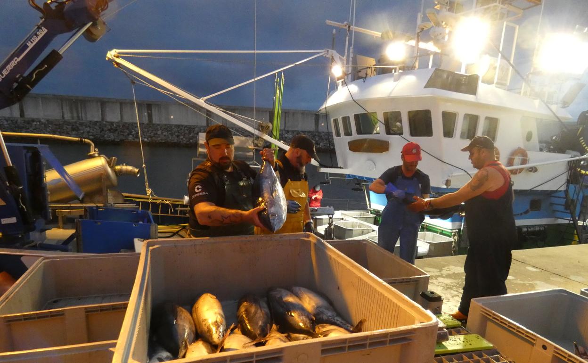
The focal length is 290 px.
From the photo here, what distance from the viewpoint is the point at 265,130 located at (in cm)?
706

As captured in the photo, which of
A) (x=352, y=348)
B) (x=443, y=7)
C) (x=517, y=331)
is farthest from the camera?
(x=443, y=7)

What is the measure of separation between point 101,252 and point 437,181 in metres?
7.58

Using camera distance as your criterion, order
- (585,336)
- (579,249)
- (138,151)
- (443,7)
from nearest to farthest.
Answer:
(585,336) < (579,249) < (443,7) < (138,151)

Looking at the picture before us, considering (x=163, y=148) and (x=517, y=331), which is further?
(x=163, y=148)

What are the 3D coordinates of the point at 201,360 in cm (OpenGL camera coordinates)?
(-26, -51, -82)

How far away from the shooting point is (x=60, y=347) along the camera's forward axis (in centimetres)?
118

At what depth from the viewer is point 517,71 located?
719 centimetres

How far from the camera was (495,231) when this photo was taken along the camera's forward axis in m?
2.85

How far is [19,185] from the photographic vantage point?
11.5 ft

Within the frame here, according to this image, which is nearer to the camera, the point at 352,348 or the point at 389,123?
the point at 352,348

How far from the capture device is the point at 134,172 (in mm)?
6867

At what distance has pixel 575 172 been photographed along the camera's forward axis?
1011cm

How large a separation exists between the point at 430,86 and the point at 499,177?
5.08 metres

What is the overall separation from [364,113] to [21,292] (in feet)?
27.5

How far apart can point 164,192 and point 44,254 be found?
17.4 metres

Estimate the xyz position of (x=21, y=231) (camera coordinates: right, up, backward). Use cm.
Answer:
(-347, -64, -369)

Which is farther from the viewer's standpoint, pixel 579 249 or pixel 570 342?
pixel 579 249

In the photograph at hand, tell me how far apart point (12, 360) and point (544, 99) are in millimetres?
12584

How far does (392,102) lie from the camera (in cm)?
782

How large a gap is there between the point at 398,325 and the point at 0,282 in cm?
328

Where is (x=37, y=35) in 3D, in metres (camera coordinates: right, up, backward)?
(-3.73, 2.12, -4.21)

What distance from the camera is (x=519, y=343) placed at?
171 centimetres
